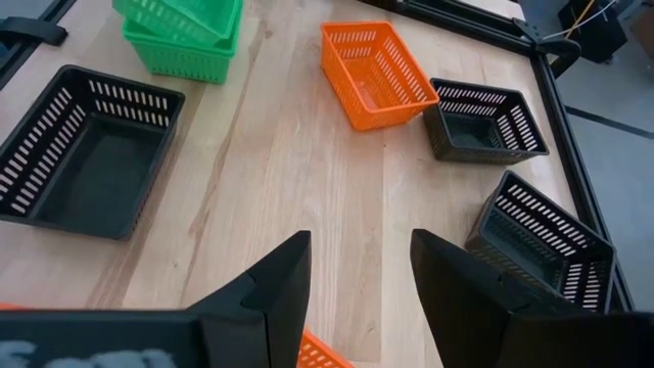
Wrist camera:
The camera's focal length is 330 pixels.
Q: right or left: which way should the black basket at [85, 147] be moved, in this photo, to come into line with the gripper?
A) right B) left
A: A
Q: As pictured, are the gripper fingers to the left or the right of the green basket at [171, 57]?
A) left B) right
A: B
